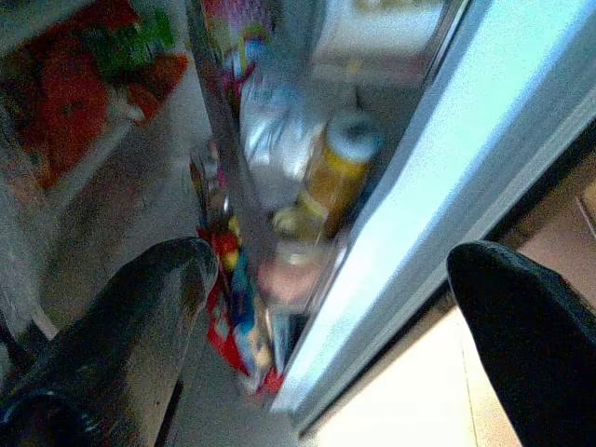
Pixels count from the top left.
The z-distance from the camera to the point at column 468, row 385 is 85cm.
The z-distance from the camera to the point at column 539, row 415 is 7cm.
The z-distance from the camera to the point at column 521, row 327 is 7cm.
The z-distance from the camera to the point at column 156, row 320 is 7cm.
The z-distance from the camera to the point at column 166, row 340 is 7cm.
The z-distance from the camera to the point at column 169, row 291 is 7cm.
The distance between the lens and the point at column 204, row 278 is 10cm.
